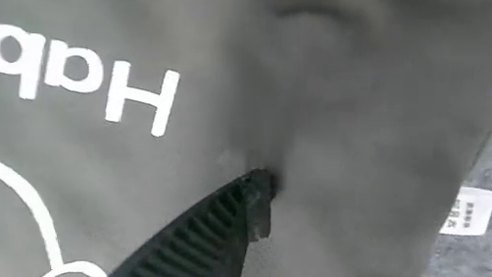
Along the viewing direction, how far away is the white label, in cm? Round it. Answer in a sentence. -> It's 15 cm away.
